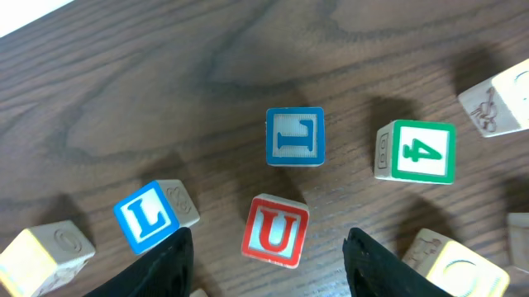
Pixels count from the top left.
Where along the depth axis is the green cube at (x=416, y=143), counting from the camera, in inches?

About 5.2 inches.

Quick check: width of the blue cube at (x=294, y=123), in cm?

About 3.0 centimetres.

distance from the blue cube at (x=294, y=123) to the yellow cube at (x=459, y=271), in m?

About 0.105 metres.

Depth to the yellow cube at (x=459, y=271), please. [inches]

About 4.9 inches.

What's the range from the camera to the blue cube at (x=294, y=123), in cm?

About 14.0 centimetres.

